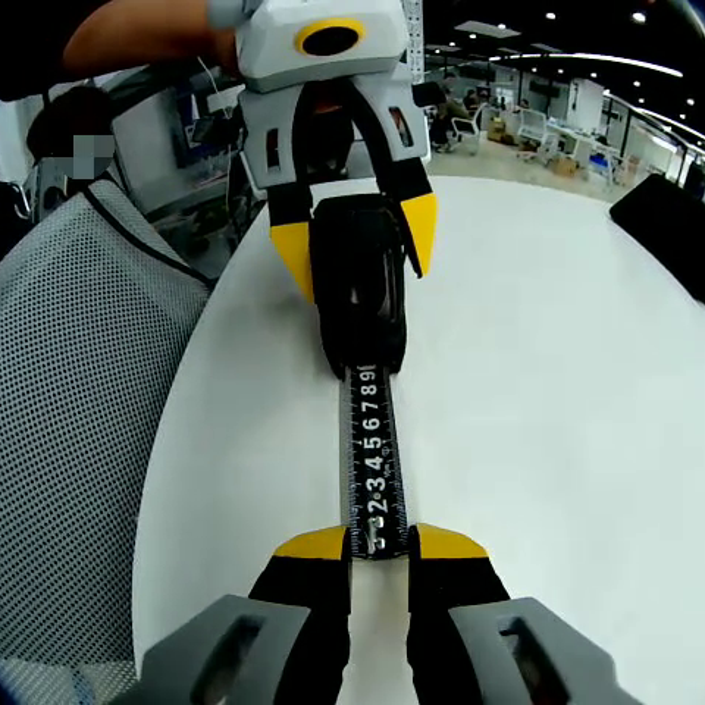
Estimate the distance from the camera to the numbered blade. [meters] Number only.
=> 0.129
What's the minimum gripper opening that fits around the numbered blade? [meters] Number only.
=> 0.022
